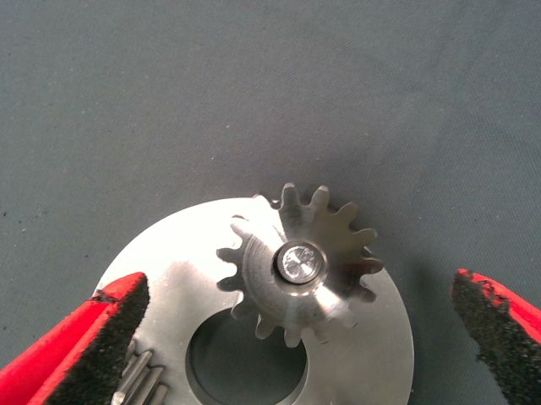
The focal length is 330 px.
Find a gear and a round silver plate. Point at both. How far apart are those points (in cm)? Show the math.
Gear: pixel (301, 261), depth ≈ 8.9 cm
Round silver plate: pixel (363, 367), depth ≈ 12.6 cm
Offset in the image plane ≈ 5.6 cm
Depth offset = 12.6 - 8.9 = 3.7 cm
Total distance = sqrt(offset in the image plane^2 + depth offset^2) = sqrt(5.6^2 + 3.7^2) = 6.7 cm
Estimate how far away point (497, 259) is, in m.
0.135
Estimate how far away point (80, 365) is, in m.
0.062
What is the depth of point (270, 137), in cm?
13.0
